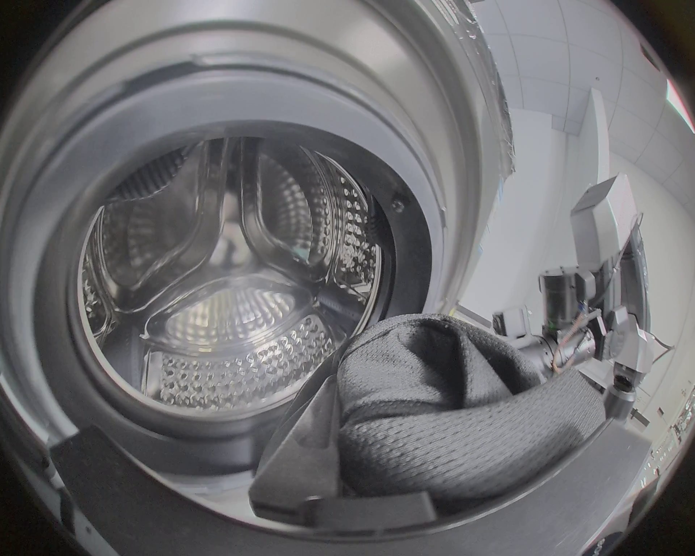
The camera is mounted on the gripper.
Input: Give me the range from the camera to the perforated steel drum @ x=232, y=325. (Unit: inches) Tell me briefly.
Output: From where the picture was taken, the perforated steel drum @ x=232, y=325 is about 13.9 in away.
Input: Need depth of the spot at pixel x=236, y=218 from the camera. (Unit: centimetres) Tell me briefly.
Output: The camera is separated from the spot at pixel x=236, y=218 by 28.4 cm.
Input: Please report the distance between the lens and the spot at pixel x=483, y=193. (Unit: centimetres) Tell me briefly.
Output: The spot at pixel x=483, y=193 is at a depth of 17.2 cm.
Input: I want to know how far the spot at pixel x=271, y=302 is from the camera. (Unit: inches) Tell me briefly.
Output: The distance from the camera to the spot at pixel x=271, y=302 is 16.1 in.
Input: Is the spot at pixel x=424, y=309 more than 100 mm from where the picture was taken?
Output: yes
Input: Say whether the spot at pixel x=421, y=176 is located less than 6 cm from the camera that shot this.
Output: no
